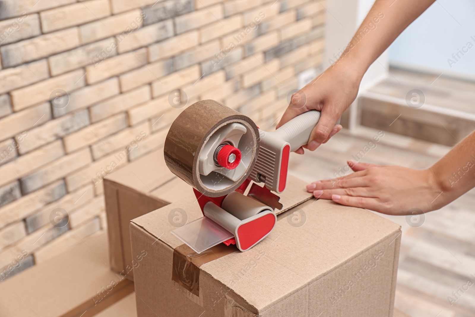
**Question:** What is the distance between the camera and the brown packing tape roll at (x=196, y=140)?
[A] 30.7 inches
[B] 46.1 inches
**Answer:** [A]

